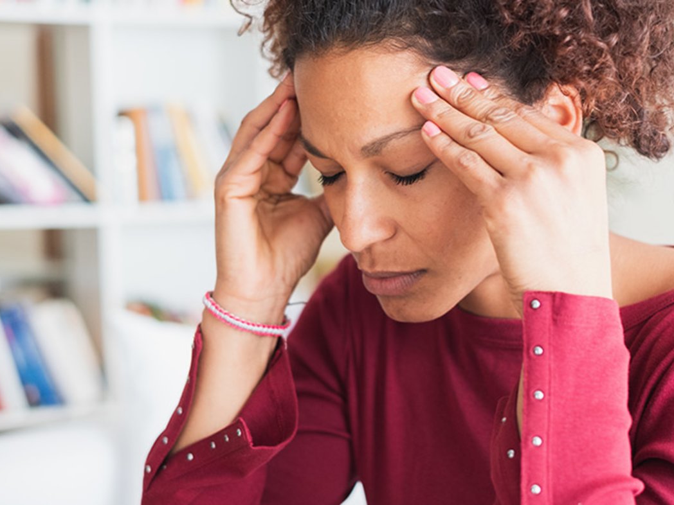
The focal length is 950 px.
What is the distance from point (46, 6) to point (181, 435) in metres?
1.52

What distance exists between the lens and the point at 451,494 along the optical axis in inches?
45.6

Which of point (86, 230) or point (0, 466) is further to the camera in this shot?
point (86, 230)

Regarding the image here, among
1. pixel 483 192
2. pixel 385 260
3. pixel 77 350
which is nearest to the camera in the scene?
pixel 483 192

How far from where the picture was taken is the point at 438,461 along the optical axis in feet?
3.88

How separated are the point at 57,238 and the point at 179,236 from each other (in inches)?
13.8

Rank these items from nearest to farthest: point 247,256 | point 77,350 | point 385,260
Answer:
1. point 385,260
2. point 247,256
3. point 77,350

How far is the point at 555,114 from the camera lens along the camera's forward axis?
100 centimetres

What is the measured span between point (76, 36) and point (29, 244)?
63 centimetres

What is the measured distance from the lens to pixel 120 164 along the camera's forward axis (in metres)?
2.51

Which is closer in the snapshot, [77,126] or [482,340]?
[482,340]

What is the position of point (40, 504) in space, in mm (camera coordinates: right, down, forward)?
(-440, 374, 1422)

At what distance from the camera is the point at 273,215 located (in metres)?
1.30

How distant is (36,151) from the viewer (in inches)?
95.0

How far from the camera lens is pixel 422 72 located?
3.09 ft

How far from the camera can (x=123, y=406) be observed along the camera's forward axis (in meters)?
1.65

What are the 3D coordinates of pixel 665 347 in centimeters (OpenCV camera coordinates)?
(33, 10, 94)

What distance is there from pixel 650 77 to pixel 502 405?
40 centimetres

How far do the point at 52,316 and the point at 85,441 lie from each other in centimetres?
103

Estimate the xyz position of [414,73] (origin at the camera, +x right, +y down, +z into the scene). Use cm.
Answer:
(8, -18, 94)

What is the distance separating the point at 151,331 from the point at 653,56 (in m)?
0.96

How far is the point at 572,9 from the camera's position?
94 centimetres

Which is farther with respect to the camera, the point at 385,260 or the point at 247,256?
the point at 247,256
